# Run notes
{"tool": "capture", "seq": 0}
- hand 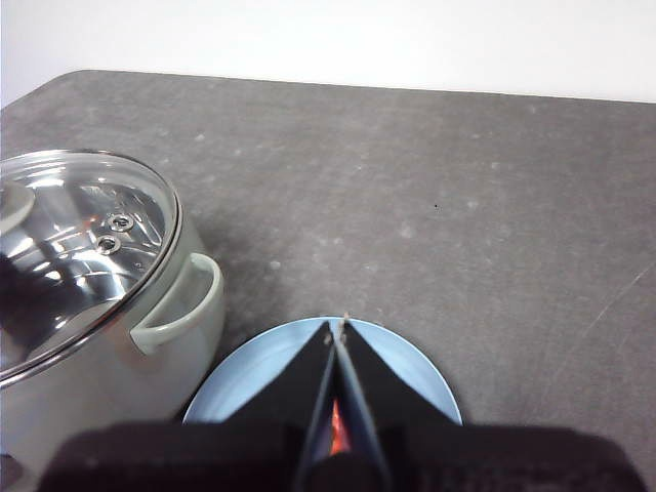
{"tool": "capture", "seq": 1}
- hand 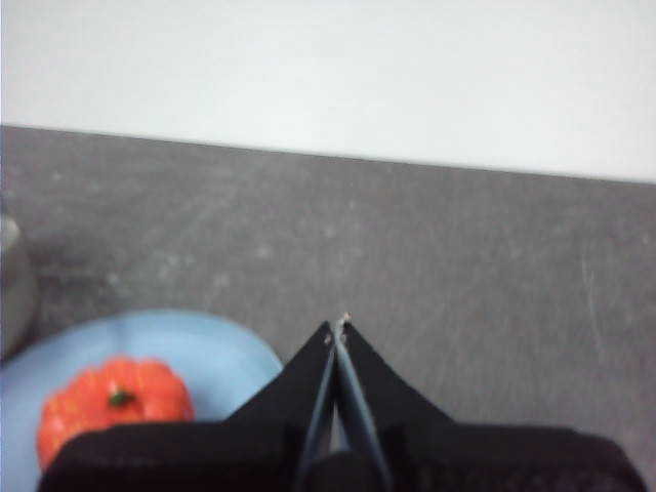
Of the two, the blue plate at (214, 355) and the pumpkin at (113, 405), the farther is the blue plate.
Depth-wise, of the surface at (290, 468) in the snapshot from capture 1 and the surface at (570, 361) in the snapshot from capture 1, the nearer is the surface at (290, 468) in the snapshot from capture 1.
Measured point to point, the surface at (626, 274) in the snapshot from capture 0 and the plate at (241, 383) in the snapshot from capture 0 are 360 millimeters apart.
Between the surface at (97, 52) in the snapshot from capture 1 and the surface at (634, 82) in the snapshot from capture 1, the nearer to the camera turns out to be the surface at (634, 82) in the snapshot from capture 1.
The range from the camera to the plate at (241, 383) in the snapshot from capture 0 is 374 millimeters.
